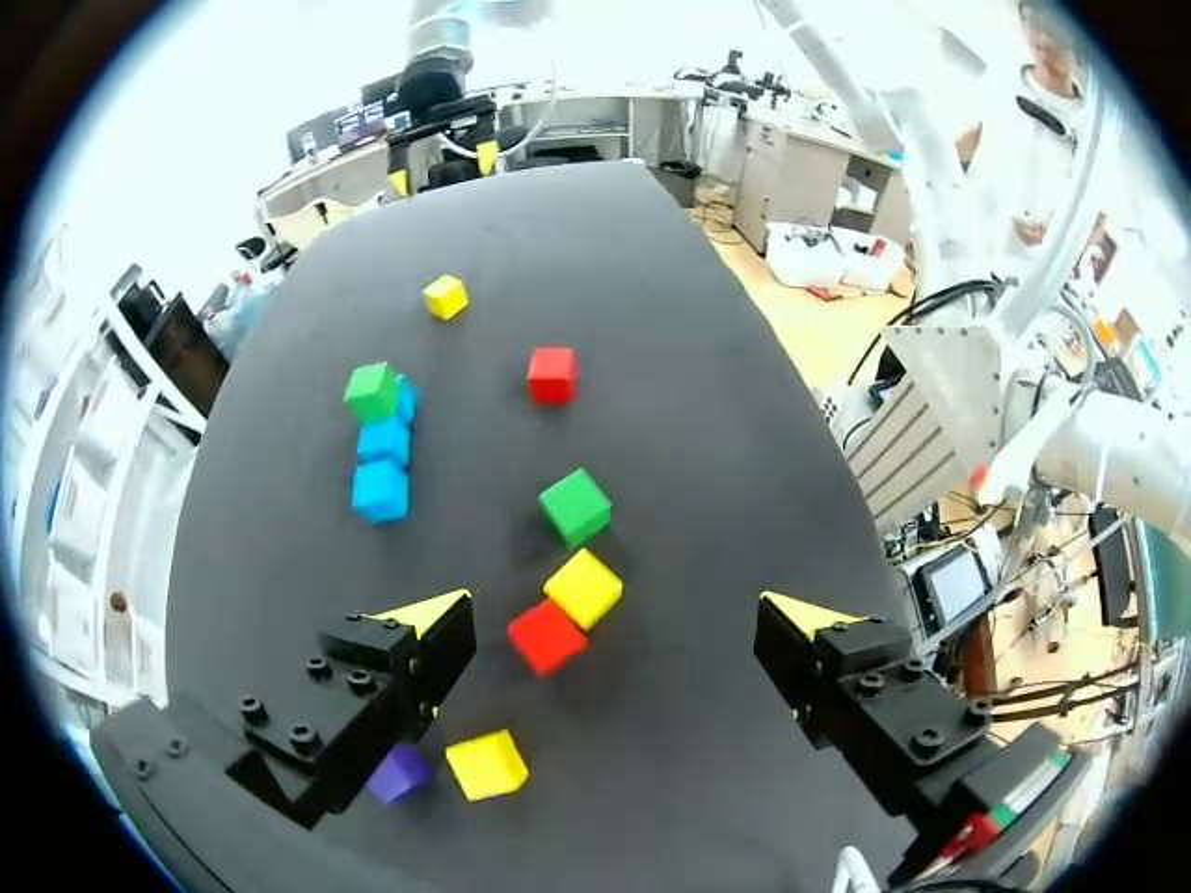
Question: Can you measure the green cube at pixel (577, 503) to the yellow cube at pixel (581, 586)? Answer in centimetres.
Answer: Somewhere around 4.9 cm.

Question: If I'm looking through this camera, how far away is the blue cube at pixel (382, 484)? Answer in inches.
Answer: About 9.0 in.

